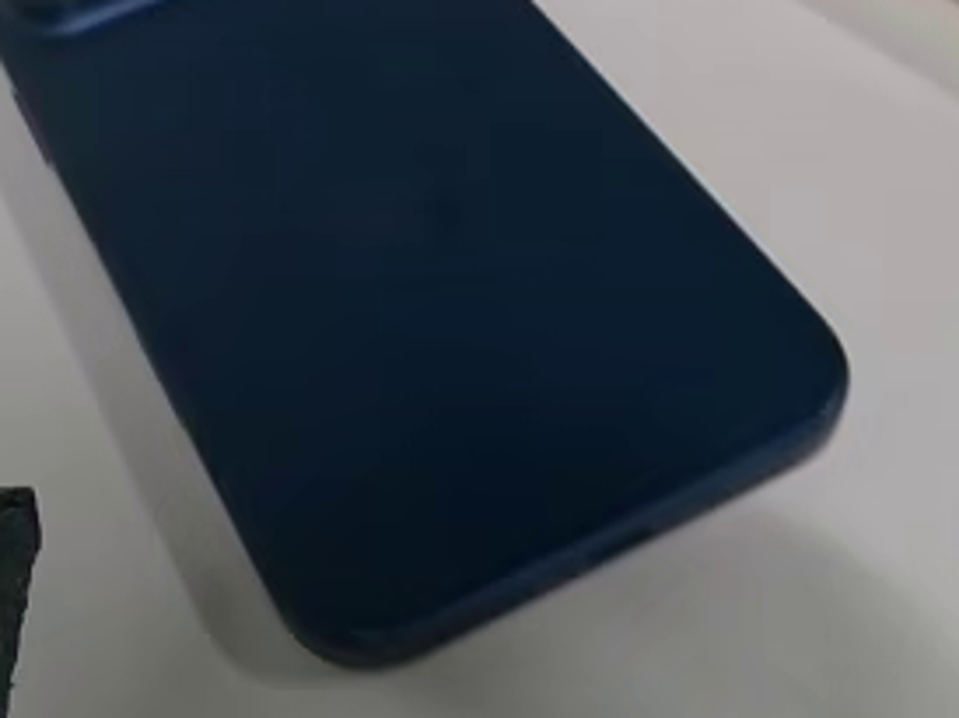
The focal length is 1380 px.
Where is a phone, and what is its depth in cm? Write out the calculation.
Location: (383, 236)
Opposite edges: (131, 317), (597, 77)
Size in the image = √((597 − 131)² + (317 − 77)²) = 524 px
Real size ≈ 7.2 cm
Depth = focal length × real size ÷ size in the image = 1380 × 7.2 ÷ 524 = 19.0 cm
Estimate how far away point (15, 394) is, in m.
0.178
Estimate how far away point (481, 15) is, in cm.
19.9
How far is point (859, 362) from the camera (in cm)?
17.1
